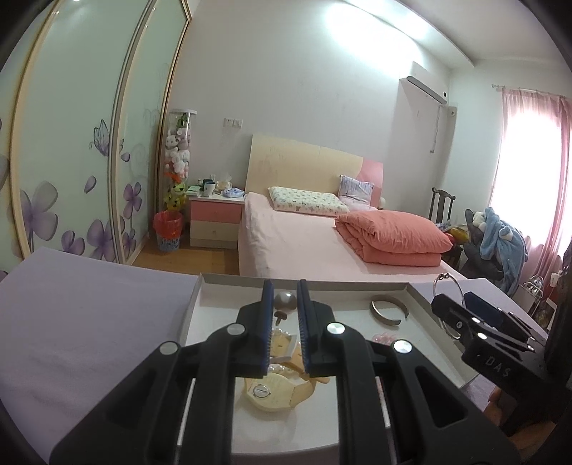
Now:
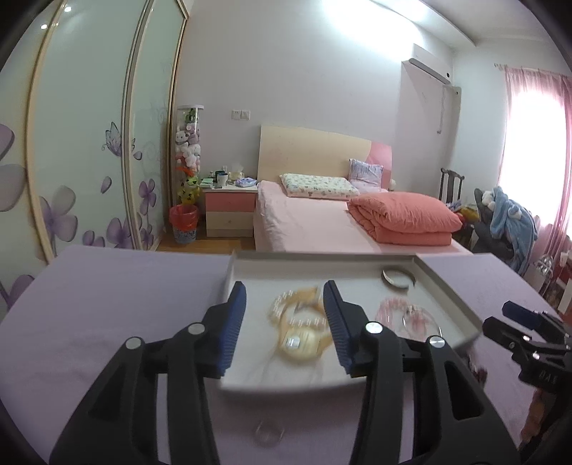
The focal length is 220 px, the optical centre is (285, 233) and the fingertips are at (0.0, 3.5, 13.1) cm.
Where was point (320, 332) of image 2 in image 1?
[293, 380]
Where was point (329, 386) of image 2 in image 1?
[303, 449]
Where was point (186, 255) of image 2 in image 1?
[155, 272]
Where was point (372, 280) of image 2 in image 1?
[360, 312]
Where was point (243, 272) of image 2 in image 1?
[211, 296]
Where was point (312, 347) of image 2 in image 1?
[284, 397]
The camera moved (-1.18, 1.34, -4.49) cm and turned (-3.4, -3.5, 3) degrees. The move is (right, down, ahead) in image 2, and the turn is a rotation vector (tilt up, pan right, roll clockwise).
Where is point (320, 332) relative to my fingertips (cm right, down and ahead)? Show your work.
In image 1: (293, 380)
Lens distortion: too large to triangulate
Estimated depth: about 22.7 cm
Right of the camera: about 3.8 cm
Down from the camera: about 11.1 cm
From the fingertips = (right, down, depth) - fingertips = (3.8, 11.1, 22.7) - (0.0, 3.5, 13.1) = (3.8, 7.6, 9.6) cm
Is that point where the fingertips would close? no
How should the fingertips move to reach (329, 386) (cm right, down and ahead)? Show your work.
In image 1: (303, 449)
Lens distortion: too large to triangulate
Estimated depth: about 13.7 cm
Right of the camera: about 3.4 cm
Down from the camera: about 11.7 cm
From the fingertips = (right, down, depth) - fingertips = (3.4, 11.7, 13.7) - (0.0, 3.5, 13.1) = (3.4, 8.2, 0.6) cm
Is that point where the fingertips would close? no
